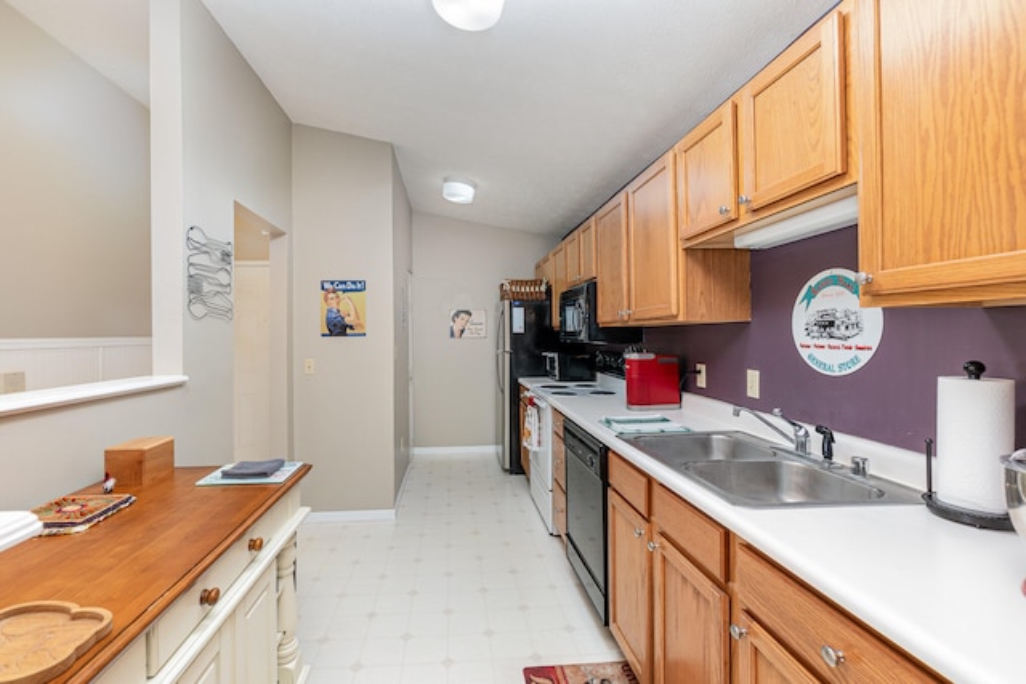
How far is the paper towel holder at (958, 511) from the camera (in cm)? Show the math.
Edge pixels: (924, 442), (1013, 530)
True size ≈ 27.5 cm
Size in pixels = √((1013 - 924)² + (530 - 442)²) = 125 px
Focal length ≈ 460 px
Depth = focal length · true size / size in pixels = 460 · 27.5 / 125 = 101.2 cm
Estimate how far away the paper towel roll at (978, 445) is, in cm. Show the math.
Edge pixels: (983, 376), (977, 510)
True size ≈ 29.6 cm
Size in pixels = √((983 - 977)² + (510 - 376)²) = 134 px
Depth = focal length · true size / size in pixels = 460 · 29.6 / 134 = 101.6 cm
